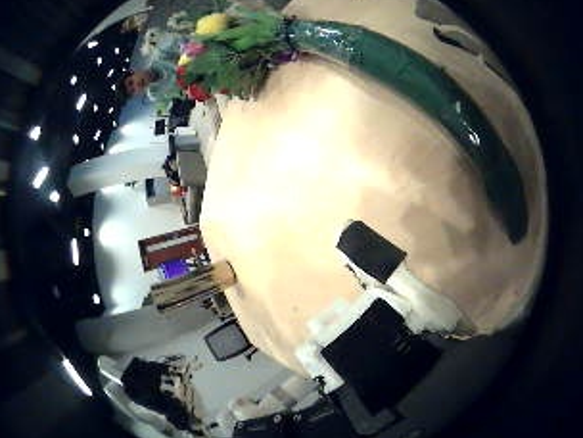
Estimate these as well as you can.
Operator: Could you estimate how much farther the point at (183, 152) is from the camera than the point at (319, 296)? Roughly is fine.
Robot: around 81 in
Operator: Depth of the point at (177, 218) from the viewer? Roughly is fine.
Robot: around 130 in
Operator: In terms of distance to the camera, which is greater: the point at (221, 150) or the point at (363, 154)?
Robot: the point at (221, 150)
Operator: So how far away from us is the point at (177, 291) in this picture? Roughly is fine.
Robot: around 13 in
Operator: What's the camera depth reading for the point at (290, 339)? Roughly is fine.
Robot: around 12 in
